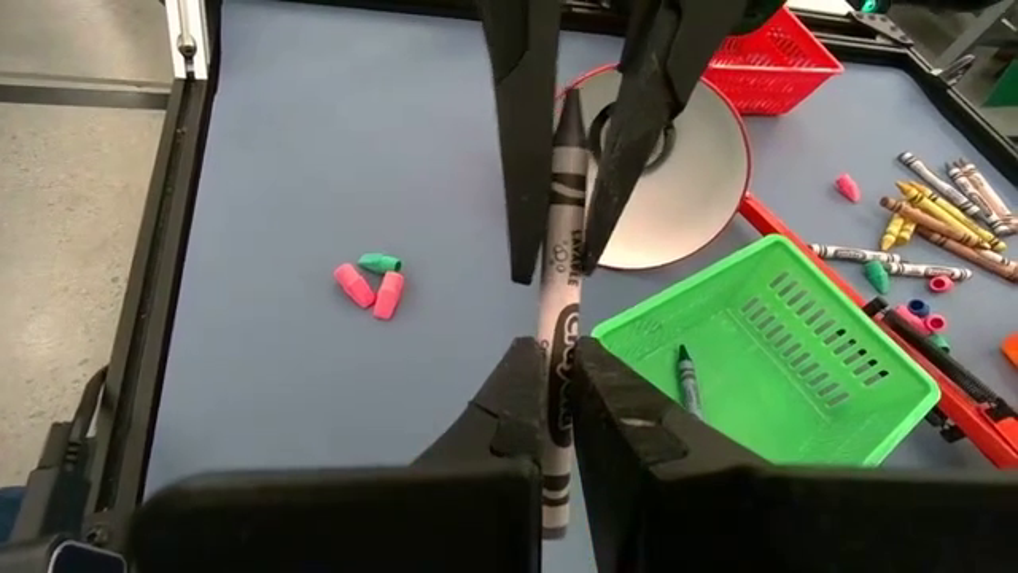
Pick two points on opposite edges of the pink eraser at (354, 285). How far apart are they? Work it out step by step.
Physical size ≈ 2.6 cm
Edges: (338, 266), (370, 304)
Size in the image = √((370 − 338)² + (304 − 266)²) = 50 px
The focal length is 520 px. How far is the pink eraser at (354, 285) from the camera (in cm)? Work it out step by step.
Distance = focal length × physical size ÷ size in the image = 520 × 2.6 ÷ 50 = 27.0 cm
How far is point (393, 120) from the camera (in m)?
0.36
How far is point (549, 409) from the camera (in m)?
0.10
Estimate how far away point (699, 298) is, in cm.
27.6
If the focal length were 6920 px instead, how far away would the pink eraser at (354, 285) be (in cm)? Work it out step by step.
Distance = focal length × physical size ÷ size in the image = 6920 × 2.6 ÷ 50 = 359.8 cm
